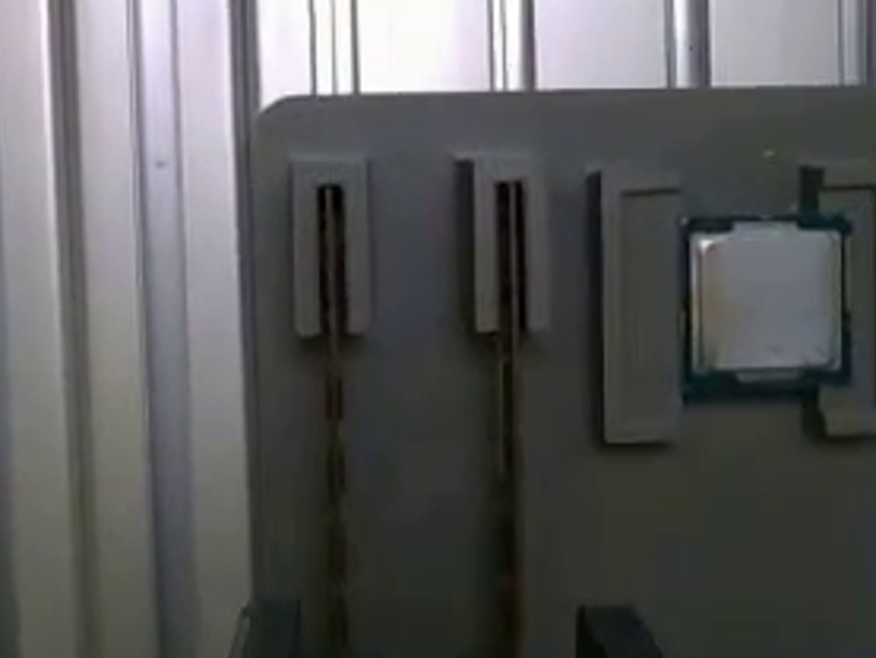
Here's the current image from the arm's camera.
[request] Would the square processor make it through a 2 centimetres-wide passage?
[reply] No.
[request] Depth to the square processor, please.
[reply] About 26.0 centimetres.
